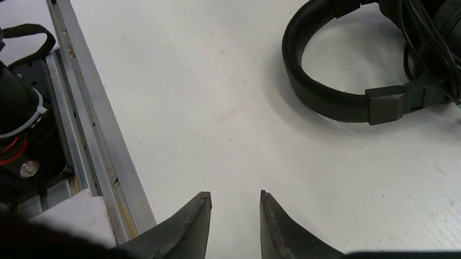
From the wrist camera view, how far is the all-black headphones from the fingertips (metres)? Return JSON.
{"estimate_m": 0.196}
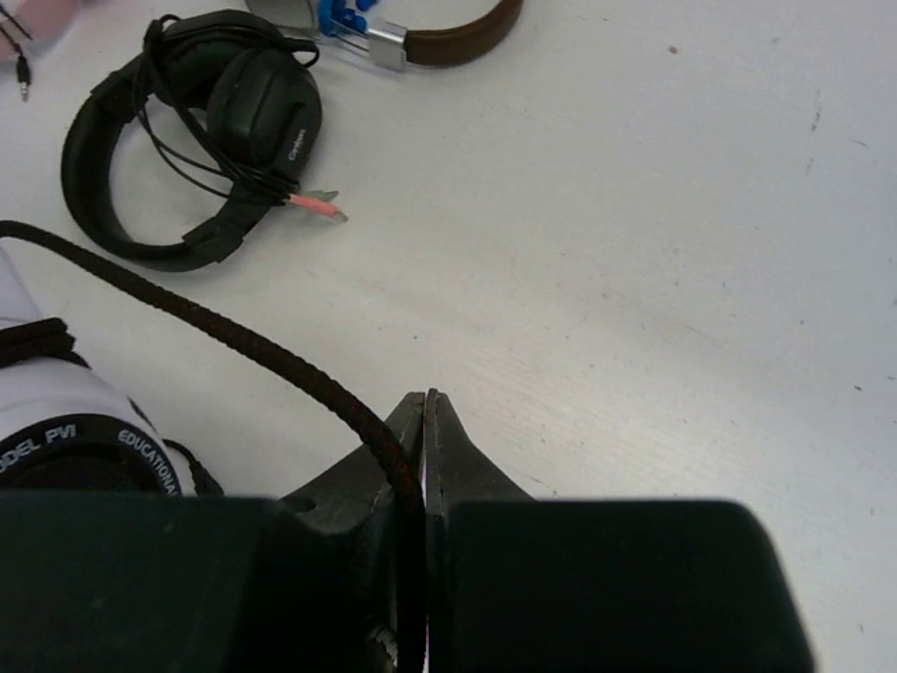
From the wrist camera view, how far is the all-black headphones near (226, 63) from the fingertips (metres)? Return JSON.
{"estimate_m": 0.297}
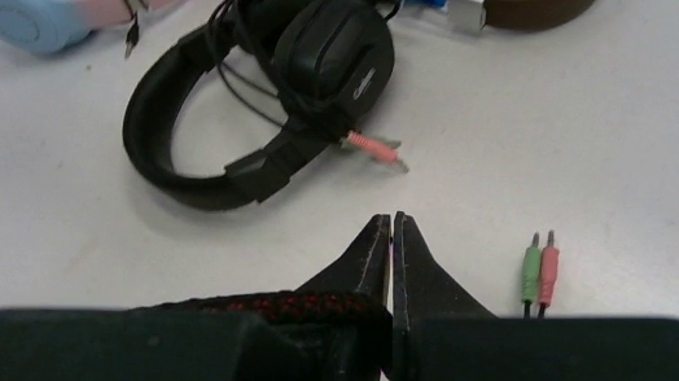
From the wrist camera view, how far is the all-black headphones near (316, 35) from the fingertips (metres)? Return JSON.
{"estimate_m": 0.175}
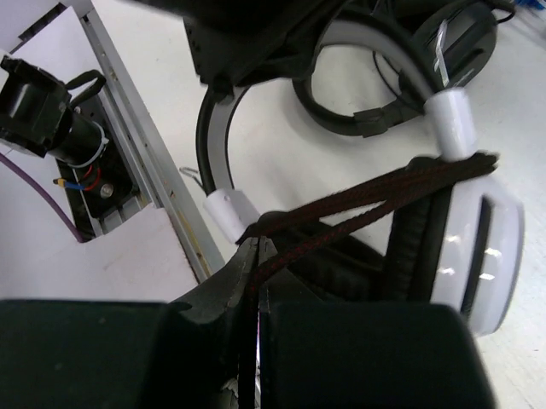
From the wrist camera view, how far is the all-black headphones near (471, 34) from the fingertips (metres)? Return JSON.
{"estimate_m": 0.252}
